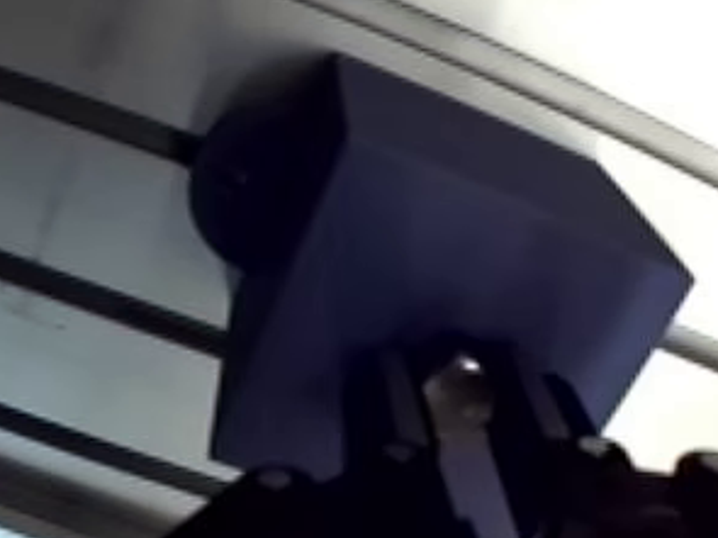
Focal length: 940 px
The 3D distance between the surface at [665, 529] and the blue block near [478, 232] comes to 0.071 meters.
Between the surface at [665, 529] and the blue block near [478, 232], the more distant from the lens is the blue block near [478, 232].
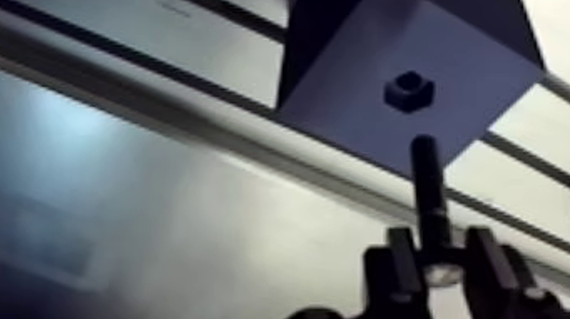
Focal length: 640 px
The 3D distance between the surface at [341, 249] and the blue block near [398, 44] comes to 0.217 meters.
Between the surface at [126, 126] and the blue block near [398, 44], the more distant from the lens is the surface at [126, 126].
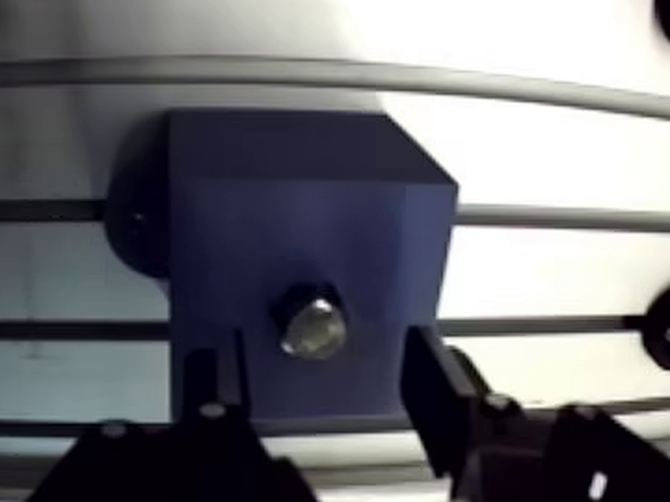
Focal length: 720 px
The 3D distance between the blue block near [300, 190] and the surface at [304, 13] comes to 0.081 meters.
Between the surface at [304, 13] and the blue block near [300, 190], the more distant from the lens is the surface at [304, 13].
